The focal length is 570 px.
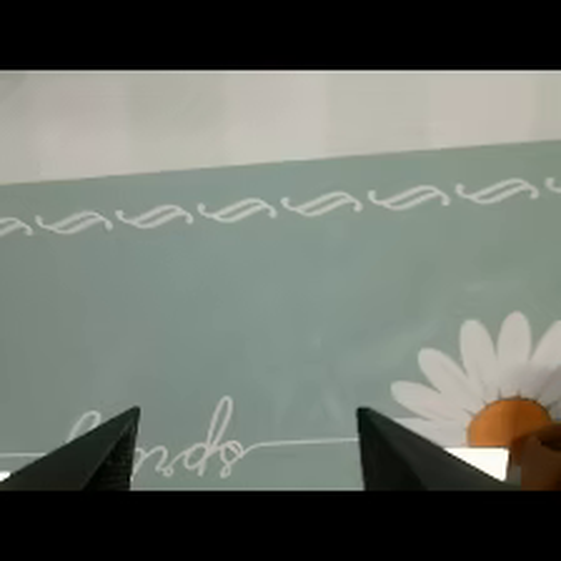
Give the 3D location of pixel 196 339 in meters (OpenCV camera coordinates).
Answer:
(-0.023, 0.013, 0.279)

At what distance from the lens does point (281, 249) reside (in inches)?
10.26

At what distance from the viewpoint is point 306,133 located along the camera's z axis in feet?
0.795

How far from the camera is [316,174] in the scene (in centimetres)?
24.8

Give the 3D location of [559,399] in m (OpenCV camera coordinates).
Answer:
(0.153, 0.042, 0.279)

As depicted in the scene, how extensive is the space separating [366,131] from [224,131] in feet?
0.197

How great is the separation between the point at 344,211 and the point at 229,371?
0.095 meters

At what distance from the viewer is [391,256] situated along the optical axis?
259mm

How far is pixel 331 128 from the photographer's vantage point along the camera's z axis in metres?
0.241

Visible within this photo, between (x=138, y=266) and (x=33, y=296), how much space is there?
5.4 cm

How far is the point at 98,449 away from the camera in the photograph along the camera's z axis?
15.6 cm

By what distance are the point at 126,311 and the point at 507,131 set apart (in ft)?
0.607

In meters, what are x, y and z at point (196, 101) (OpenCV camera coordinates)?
(-0.020, -0.088, 0.240)

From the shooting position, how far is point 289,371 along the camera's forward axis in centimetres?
28.2

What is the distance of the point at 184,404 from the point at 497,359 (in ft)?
0.505

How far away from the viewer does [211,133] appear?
244mm

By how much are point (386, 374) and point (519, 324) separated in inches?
2.54

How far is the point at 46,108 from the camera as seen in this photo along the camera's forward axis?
9.62 inches
